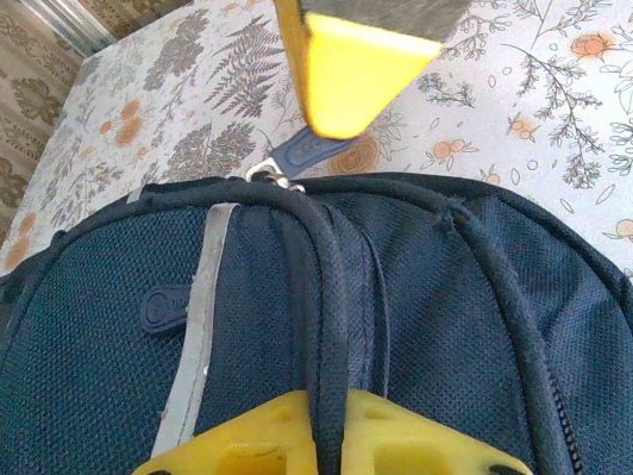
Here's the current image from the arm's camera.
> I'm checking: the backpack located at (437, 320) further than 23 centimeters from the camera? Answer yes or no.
no
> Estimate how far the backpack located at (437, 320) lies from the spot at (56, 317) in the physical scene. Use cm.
Around 10.9 centimeters, point to point.
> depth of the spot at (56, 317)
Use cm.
About 13.6 centimeters from the camera.
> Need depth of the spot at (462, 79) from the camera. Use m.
It's 0.318 meters away.
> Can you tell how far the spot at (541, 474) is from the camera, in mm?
It's roughly 82 millimeters from the lens.
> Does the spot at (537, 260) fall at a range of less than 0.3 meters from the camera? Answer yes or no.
yes
